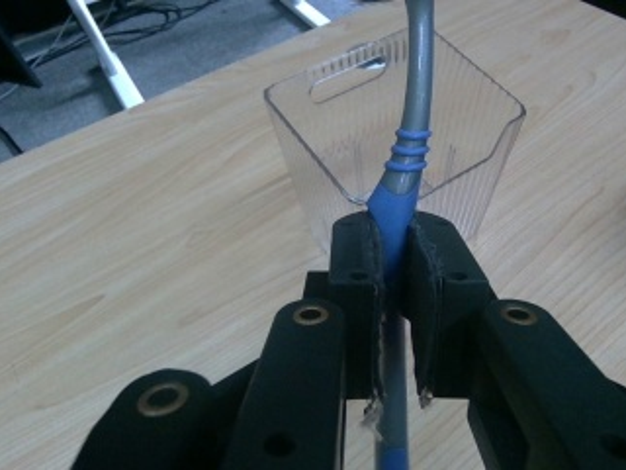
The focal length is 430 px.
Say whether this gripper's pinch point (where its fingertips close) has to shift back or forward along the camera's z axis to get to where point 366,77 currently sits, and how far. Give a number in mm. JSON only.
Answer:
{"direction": "forward", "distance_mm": 143}

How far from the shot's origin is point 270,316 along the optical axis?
275 millimetres

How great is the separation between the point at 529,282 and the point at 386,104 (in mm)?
150

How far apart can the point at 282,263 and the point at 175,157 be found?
0.153 metres

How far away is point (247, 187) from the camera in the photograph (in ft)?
1.134

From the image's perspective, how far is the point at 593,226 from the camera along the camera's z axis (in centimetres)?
28.3

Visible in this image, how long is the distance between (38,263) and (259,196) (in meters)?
0.167

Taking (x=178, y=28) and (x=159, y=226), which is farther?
(x=178, y=28)

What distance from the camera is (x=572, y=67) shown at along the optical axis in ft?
1.270

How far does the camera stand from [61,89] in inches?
62.03

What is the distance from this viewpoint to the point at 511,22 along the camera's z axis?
44.2cm

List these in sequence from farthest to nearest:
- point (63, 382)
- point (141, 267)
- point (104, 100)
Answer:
1. point (104, 100)
2. point (141, 267)
3. point (63, 382)

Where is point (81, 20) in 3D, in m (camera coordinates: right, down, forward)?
(-0.730, -0.679, 1.405)

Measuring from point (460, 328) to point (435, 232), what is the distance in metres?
0.026

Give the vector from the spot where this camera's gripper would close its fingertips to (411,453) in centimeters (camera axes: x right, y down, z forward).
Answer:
(3.2, 10.7, 10.7)

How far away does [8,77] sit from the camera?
1.415 metres

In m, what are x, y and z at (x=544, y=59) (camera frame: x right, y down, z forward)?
(0.229, -0.173, 0.398)

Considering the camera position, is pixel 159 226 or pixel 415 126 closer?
pixel 415 126

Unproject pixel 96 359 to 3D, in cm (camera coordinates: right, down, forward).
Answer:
(-13.3, 7.7, 27.5)

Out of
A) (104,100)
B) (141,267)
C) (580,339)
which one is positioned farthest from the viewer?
(104,100)

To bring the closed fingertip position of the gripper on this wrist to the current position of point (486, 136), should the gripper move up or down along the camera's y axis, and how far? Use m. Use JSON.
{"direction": "up", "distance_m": 0.066}

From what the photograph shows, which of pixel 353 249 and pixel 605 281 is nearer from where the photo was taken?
pixel 353 249

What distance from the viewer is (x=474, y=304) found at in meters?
0.076

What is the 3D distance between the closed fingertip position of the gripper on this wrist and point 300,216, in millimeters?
211

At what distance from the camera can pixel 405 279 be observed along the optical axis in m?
0.103

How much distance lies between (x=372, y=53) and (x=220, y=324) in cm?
19.1

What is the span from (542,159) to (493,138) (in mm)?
119
